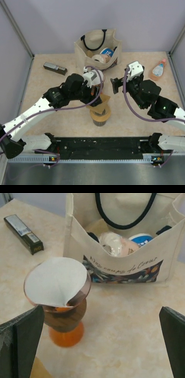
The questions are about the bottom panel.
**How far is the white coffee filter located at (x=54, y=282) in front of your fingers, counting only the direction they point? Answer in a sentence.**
I'd say 15.8 cm.

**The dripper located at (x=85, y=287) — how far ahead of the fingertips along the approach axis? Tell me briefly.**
Estimated 12.7 cm.

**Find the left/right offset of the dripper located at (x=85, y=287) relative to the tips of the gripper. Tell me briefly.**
3.2 cm left, approximately.

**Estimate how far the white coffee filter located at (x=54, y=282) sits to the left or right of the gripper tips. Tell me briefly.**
Maybe 9.4 cm left.

